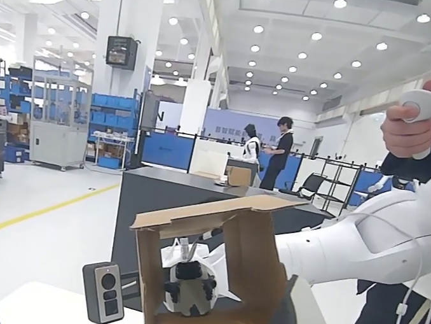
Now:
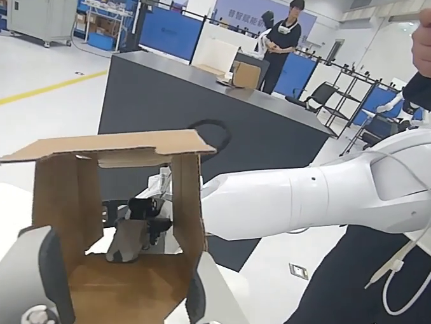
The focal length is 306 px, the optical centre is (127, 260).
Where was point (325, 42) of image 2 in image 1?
[305, 141]
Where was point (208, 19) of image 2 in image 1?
[198, 136]
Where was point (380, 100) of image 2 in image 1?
[369, 181]
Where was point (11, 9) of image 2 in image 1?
[32, 144]
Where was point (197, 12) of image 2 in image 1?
[188, 132]
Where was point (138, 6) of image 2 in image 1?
[138, 133]
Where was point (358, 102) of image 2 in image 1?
[348, 185]
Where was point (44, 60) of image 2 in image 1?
[61, 181]
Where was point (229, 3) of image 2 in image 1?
[214, 122]
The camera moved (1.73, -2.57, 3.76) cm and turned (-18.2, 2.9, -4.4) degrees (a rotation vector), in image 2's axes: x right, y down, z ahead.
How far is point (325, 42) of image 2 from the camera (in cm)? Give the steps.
Same point in image 1: (305, 141)
Lens distortion: too large to triangulate
Estimated depth ≈ 565.9 cm
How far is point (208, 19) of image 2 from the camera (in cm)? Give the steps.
Same point in image 1: (198, 136)
Lens distortion: too large to triangulate
Estimated depth ≈ 574.2 cm
